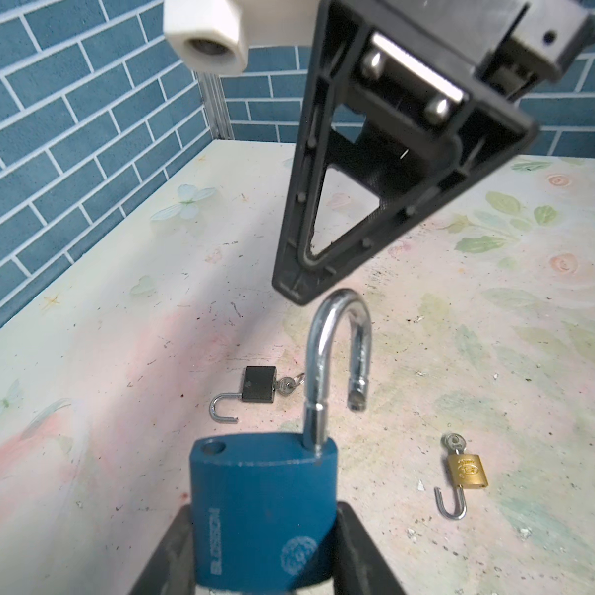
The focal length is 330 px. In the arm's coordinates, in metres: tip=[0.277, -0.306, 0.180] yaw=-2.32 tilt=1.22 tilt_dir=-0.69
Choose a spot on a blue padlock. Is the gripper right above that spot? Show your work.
Blue padlock: pixel (261, 478)
Spot straight below the gripper: (259, 519)
Offset right in the picture ≈ 0.004 m
Offset up in the picture ≈ 0.003 m
Picture right, in the arm's axes = (cos(yaw), sin(yaw)) = (cos(-2.32), sin(-2.32)) = (-0.681, -0.732)
Picture up, in the arm's axes = (-sin(yaw), cos(yaw)) = (0.732, -0.681)
Move = offset right · picture right + offset up · picture up = 0.004 · (-0.681, -0.732) + 0.003 · (0.732, -0.681) = (-0.001, -0.005) m
Target = tip + move = (0.277, -0.306) + (-0.001, -0.005) = (0.276, -0.311) m
Distance to move = √((-0.001)² + (-0.005)²) = 0.005 m
Lined up (within 0.02 m)? 0.005 < 0.02, so yes
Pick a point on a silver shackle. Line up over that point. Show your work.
Silver shackle: pixel (343, 300)
Spot straight below the gripper: (259, 519)
Offset right in the picture ≈ 0.030 m
Offset up in the picture ≈ 0.039 m
Picture right, in the arm's axes = (cos(yaw), sin(yaw)) = (cos(-2.32), sin(-2.32)) = (-0.681, -0.732)
Picture up, in the arm's axes = (-sin(yaw), cos(yaw)) = (0.732, -0.681)
Move = offset right · picture right + offset up · picture up = 0.030 · (-0.681, -0.732) + 0.039 · (0.732, -0.681) = (0.008, -0.049) m
Target = tip + move = (0.277, -0.306) + (0.008, -0.049) = (0.285, -0.355) m
Distance to move = √(0.008² + (-0.049)²) = 0.050 m
Lined up already (within 0.02 m)? 0.050 ≥ 0.02, so no
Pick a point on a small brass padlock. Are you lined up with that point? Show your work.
Small brass padlock: pixel (465, 465)
Spot straight below the gripper: (259, 519)
Offset right in the picture ≈ 0.122 m
Offset up in the picture ≈ 0.064 m
Picture right, in the arm's axes = (cos(yaw), sin(yaw)) = (cos(-2.32), sin(-2.32)) = (-0.681, -0.732)
Picture up, in the arm's axes = (-sin(yaw), cos(yaw)) = (0.732, -0.681)
Move = offset right · picture right + offset up · picture up = 0.122 · (-0.681, -0.732) + 0.064 · (0.732, -0.681) = (-0.036, -0.133) m
Target = tip + move = (0.277, -0.306) + (-0.036, -0.133) = (0.241, -0.439) m
Distance to move = √((-0.036)² + (-0.133)²) = 0.138 m
Lined up (within 0.02 m)? 0.138 ≥ 0.02, so no
